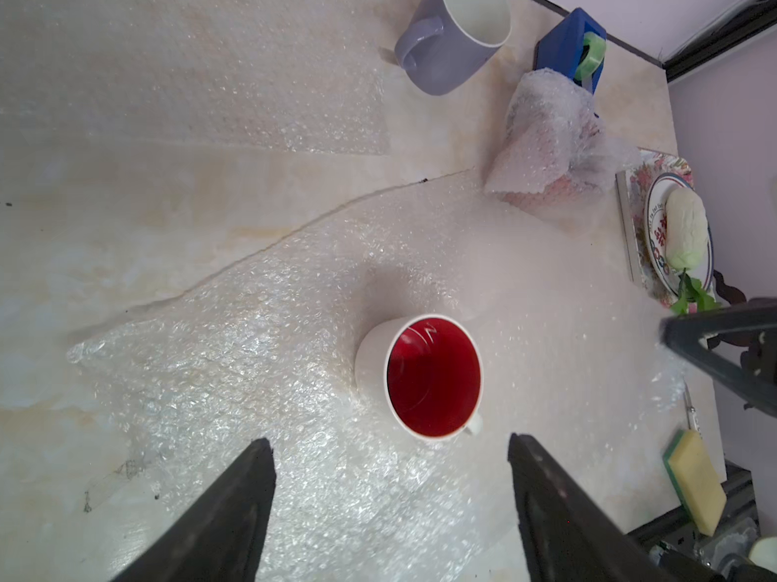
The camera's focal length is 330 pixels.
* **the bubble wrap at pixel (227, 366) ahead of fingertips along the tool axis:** 0.140 m
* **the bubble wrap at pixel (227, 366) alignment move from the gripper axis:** 0.123 m left, 0.088 m down
